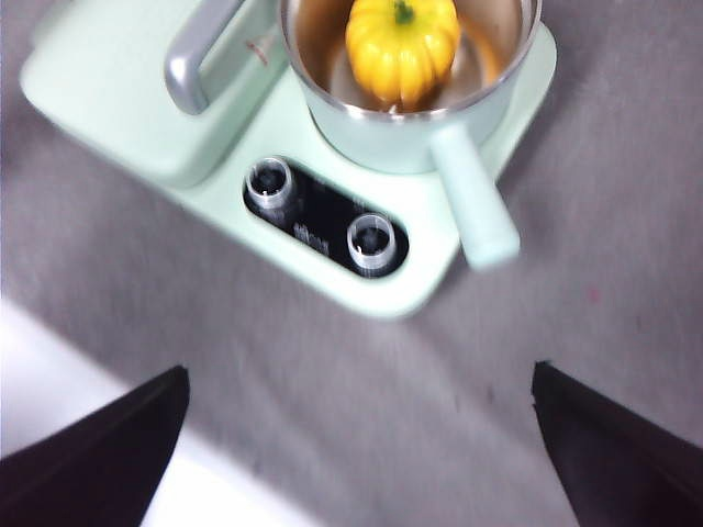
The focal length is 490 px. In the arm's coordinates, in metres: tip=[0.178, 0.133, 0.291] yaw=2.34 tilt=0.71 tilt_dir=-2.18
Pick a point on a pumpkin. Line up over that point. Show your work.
Pumpkin: at (403, 46)
Going straight down, the gripper lands at: (415, 412)
Gap right in the image ≈ 0.003 m
Gap up in the image ≈ 0.229 m
Image right, in the arm's axes = (cos(yaw), sin(yaw)) = (cos(2.34), sin(2.34)) = (-0.696, 0.718)
Image up, in the arm's axes = (-sin(yaw), cos(yaw)) = (-0.718, -0.696)
Move = gap right * image right + gap up * image up = 0.003 * (-0.696, 0.718) + 0.229 * (-0.718, -0.696) = (-0.167, -0.157) m
New position = tip + move = (0.178, 0.133) + (-0.167, -0.157) = (0.011, -0.024) m
Distance to move = sqrt((-0.167)^2 + (-0.157)^2) = 0.229 m
Lined up already (within 0.02 m)? 0.229 >= 0.02, so no
